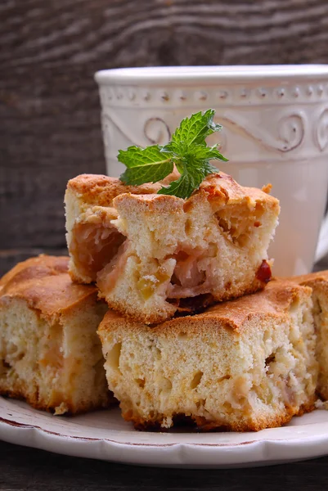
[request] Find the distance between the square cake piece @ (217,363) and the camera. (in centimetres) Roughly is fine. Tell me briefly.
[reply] About 37 cm from the camera.
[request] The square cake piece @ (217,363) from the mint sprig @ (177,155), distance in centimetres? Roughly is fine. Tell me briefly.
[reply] Close to 8 cm.
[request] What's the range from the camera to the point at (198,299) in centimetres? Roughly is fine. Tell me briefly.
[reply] 39 cm, roughly.
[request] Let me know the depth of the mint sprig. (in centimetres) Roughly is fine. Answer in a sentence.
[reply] I'd say 39 cm.
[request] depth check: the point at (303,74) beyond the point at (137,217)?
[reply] Yes.
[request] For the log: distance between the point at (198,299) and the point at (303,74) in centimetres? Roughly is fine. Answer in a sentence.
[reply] I get 11 cm.
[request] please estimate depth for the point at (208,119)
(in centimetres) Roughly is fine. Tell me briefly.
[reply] Depth: 40 cm.
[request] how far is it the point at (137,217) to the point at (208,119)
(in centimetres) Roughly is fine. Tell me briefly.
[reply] Straight line: 5 cm.
